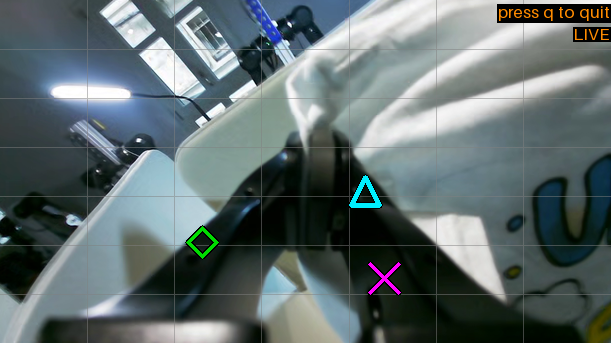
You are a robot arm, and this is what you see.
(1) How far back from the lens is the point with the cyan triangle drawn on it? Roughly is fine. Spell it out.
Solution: Eighty-five millimetres
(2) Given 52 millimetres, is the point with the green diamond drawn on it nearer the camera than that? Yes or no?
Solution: No
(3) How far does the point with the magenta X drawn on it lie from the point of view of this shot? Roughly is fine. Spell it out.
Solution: Seventy-one millimetres
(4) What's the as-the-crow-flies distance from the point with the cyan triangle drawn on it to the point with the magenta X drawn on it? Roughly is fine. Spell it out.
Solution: Twenty-six millimetres
